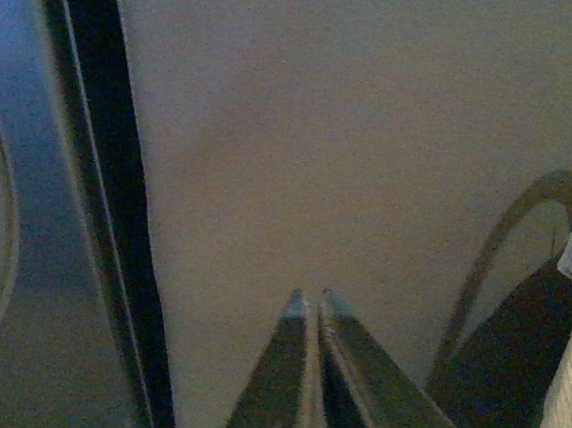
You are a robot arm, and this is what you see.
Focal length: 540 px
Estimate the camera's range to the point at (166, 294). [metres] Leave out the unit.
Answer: 0.383
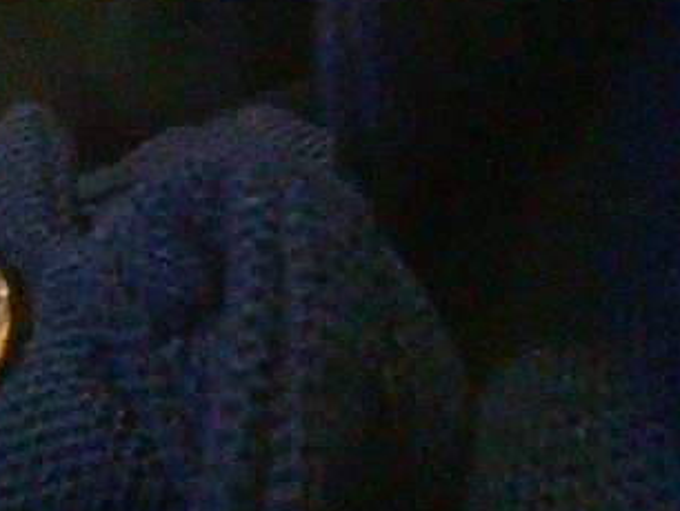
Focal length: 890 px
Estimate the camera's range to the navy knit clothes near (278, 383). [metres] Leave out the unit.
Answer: 0.059
